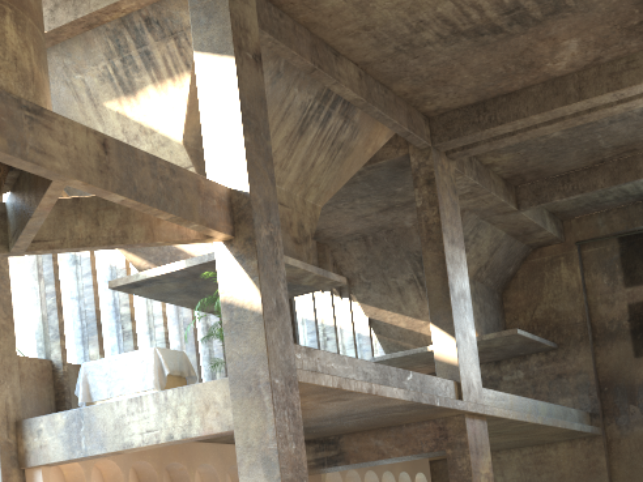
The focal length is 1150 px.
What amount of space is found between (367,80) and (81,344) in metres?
39.8

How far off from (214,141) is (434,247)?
23.9 ft

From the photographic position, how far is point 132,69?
17149 millimetres

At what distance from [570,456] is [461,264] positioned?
354 inches

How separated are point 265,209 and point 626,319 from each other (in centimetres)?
1645

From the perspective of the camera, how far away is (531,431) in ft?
83.6

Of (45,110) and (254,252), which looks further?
(254,252)

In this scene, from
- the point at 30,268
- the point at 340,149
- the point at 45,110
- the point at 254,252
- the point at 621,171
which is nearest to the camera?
the point at 45,110

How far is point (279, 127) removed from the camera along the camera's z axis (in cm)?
1912

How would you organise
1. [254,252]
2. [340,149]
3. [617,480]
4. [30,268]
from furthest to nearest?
[30,268], [617,480], [340,149], [254,252]

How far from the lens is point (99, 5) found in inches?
652

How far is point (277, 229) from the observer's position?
15301 mm

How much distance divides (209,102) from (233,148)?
742 millimetres

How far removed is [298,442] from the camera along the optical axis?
47.5 ft

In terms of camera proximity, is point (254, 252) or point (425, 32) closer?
point (254, 252)

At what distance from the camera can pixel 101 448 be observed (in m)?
15.7

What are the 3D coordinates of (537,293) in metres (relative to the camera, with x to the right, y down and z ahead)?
(5.50, 1.37, 30.00)

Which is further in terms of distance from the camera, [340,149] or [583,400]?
[583,400]

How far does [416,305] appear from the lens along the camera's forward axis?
1101 inches

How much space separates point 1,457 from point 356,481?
37.1 feet

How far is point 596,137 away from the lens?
2439cm

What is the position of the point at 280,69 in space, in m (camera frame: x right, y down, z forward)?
(-0.65, -2.56, 18.47)

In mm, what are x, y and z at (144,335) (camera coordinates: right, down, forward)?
(-9440, 4933, 61174)
